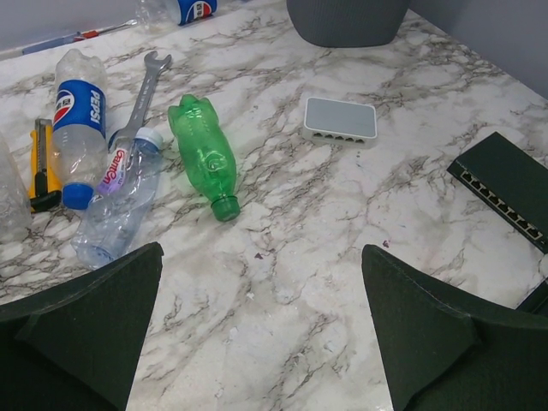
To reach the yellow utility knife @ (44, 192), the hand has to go left.
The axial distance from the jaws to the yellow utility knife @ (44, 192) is 0.179 metres.
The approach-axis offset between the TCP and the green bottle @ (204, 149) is 0.221 metres.
